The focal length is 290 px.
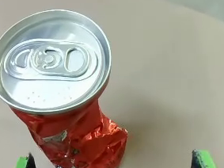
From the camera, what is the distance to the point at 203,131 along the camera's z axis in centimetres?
20.3

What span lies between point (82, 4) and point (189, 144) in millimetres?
176

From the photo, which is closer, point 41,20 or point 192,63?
point 41,20

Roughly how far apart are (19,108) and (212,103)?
0.502ft

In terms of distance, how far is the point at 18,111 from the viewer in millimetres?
111

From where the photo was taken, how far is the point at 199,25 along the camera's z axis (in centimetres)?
24.4

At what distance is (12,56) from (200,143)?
0.146 metres

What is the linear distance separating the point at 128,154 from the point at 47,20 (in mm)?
125

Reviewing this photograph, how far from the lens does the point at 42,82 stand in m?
0.112

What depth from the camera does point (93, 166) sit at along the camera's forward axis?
7.38 inches

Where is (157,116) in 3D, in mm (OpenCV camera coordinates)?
(35, 25, 218)

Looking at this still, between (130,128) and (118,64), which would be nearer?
(130,128)

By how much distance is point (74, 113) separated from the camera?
11.7 cm

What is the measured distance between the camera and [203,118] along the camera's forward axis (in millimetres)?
207

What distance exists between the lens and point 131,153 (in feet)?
0.687

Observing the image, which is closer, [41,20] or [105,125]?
[41,20]

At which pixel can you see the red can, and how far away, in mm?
(62, 94), 110 mm

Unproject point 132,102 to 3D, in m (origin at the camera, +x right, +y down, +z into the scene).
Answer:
(0.016, 0.015, 0.227)
